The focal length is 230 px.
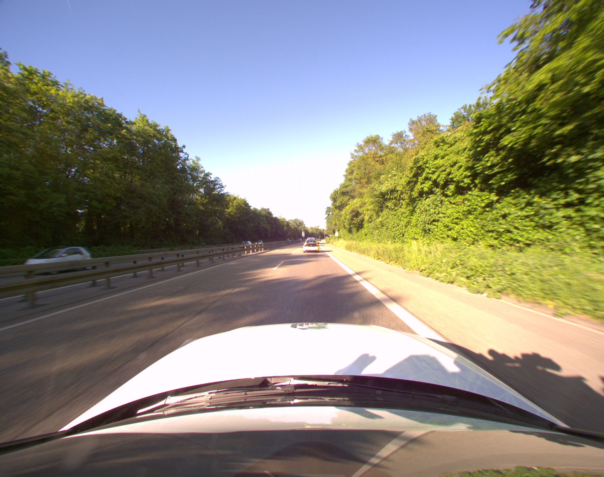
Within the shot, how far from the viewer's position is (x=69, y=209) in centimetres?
2131

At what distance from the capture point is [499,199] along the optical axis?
33.0 feet

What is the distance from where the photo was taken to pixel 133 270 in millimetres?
8175

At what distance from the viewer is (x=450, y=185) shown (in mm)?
12396

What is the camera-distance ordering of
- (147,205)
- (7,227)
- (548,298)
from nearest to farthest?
1. (548,298)
2. (7,227)
3. (147,205)

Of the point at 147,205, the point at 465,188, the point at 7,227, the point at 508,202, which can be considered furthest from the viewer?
the point at 147,205

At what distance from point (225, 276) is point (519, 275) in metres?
9.35

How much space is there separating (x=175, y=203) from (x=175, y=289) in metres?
37.0

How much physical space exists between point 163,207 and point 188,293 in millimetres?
29335

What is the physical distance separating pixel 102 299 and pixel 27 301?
2869 mm

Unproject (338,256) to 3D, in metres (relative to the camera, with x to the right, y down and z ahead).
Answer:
(2.74, 1.62, 19.38)

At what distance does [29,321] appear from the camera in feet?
13.9

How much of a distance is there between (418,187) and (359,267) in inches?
279

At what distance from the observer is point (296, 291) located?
666cm

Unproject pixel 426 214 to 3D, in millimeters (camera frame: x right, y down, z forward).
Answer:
(7814, -1444, 14741)

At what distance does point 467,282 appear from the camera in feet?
22.9

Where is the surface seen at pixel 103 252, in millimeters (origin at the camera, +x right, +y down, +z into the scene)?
(-14193, 1065, 15808)

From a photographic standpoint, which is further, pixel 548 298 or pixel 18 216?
pixel 18 216

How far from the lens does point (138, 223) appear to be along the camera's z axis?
89.5 feet

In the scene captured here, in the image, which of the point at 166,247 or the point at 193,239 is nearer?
the point at 166,247

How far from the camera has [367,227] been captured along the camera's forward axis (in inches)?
1233

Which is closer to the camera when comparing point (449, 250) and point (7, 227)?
point (449, 250)

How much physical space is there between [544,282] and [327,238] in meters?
62.9
